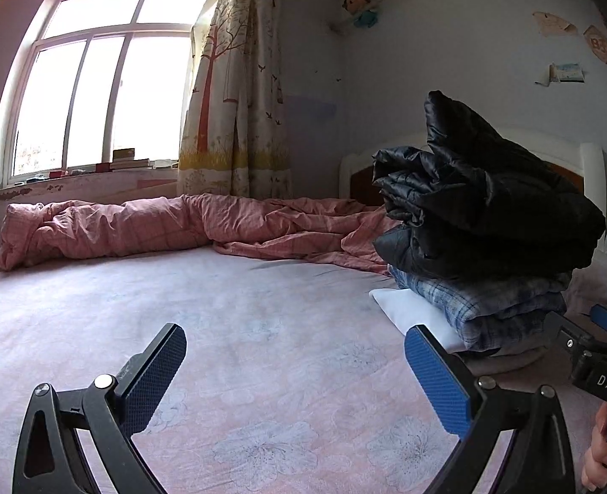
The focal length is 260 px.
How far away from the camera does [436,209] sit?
189 mm

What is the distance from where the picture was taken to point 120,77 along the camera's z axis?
984 mm

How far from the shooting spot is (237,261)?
76.7cm

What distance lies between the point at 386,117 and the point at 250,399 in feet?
4.859

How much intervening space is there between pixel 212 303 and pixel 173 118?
4.139 ft

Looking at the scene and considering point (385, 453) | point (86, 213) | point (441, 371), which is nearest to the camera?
point (441, 371)

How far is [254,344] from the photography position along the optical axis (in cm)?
32.8

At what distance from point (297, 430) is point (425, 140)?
1.295 m

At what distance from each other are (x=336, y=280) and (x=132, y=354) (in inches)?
18.27

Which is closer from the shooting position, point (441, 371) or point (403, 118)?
point (441, 371)

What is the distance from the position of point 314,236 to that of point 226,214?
342 millimetres

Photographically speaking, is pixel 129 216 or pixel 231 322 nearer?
pixel 231 322

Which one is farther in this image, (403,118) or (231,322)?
(403,118)

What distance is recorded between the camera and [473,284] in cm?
20.9

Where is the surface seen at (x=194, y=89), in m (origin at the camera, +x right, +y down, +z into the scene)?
(-0.520, -0.772, 1.015)

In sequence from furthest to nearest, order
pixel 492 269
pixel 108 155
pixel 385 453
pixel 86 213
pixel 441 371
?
pixel 108 155
pixel 86 213
pixel 492 269
pixel 385 453
pixel 441 371

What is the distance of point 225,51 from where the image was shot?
98.0 cm

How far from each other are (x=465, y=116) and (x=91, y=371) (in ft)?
1.758

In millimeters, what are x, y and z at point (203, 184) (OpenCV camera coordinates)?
(-460, -289, 1114)

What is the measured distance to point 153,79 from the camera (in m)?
1.099

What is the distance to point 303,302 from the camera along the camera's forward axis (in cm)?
48.2

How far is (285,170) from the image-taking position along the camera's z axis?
54.26 inches

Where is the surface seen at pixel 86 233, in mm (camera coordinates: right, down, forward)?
(-771, -51, 687)
